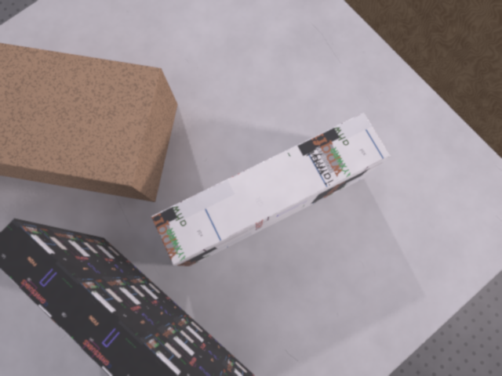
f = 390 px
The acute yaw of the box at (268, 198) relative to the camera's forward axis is 65 deg.
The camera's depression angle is 78 deg.
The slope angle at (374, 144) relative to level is 0 deg.
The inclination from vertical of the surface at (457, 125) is 90 deg.
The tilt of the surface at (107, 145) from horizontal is 0 deg.
